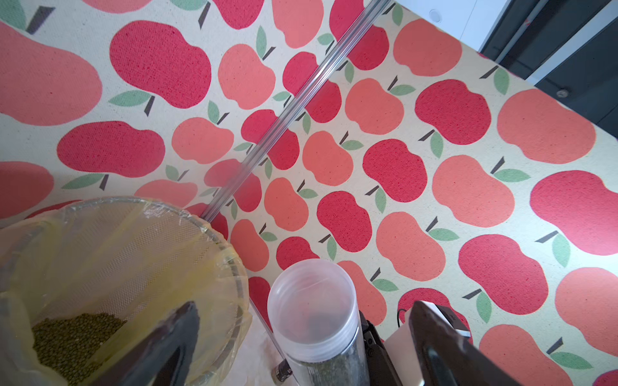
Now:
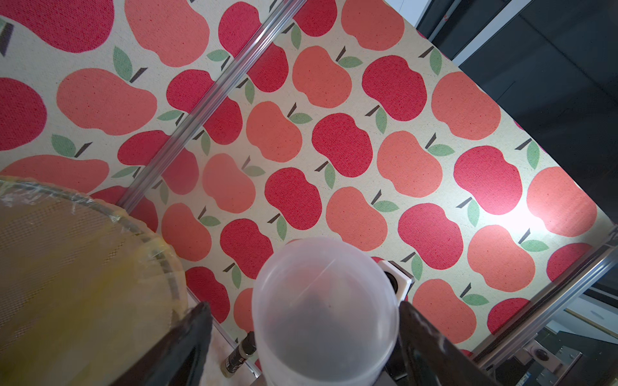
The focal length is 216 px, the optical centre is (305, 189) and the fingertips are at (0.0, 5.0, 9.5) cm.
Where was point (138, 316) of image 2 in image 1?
[215, 307]
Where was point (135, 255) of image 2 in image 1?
[214, 259]
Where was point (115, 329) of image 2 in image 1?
[199, 314]
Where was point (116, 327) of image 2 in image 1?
[200, 312]
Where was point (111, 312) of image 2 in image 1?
[197, 300]
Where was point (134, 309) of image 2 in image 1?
[212, 301]
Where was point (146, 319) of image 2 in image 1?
[220, 310]
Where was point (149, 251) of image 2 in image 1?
[224, 257]
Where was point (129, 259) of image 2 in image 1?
[210, 261]
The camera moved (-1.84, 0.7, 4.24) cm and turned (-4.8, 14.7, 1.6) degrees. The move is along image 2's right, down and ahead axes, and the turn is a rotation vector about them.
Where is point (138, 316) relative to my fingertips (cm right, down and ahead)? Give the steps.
Match in image 1: (215, 307)
Lens distortion: small
Without the rotation = (215, 307) rotated by (4.8, -14.7, -1.6) degrees = (150, 304)
Parallax in x = 150 - 138 = 12 px
Pixels from centre = 150 - 305 = -155 px
Depth = (focal length * move right - pixels from centre * move ahead) / parallax = (216 * (-1.84) - (-155) * 4.24) / 12 = (-397.44 - (-657.2)) / 12 = 259.76 / 12 = 21.6 cm
Right of the camera: about -16.6 cm
Down from the camera: about 11.9 cm
From the fingertips = (right, down, depth) - fingertips = (-16.6, 11.9, 21.6) - (0.0, 5.0, 9.5) = (-16.6, 6.9, 12.1) cm
Between the fingers? no
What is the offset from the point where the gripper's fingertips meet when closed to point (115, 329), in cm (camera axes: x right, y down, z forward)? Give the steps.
Match in image 1: (199, 314)
Lens distortion: small
Without the rotation = (199, 314) rotated by (4.8, -14.7, -1.6) degrees = (130, 314)
Parallax in x = 130 - 115 = 15 px
Pixels from centre = 130 - 305 = -175 px
Depth = (focal length * move right - pixels from centre * move ahead) / parallax = (216 * (-1.84) - (-175) * 4.24) / 15 = (-397.44 - (-742)) / 15 = 344.56 / 15 = 23.0 cm
Right of the camera: about -20.2 cm
Down from the camera: about 14.1 cm
From the fingertips = (right, down, depth) - fingertips = (-20.2, 14.1, 23.0) - (0.0, 5.0, 9.5) = (-20.2, 9.1, 13.5) cm
Between the fingers? no
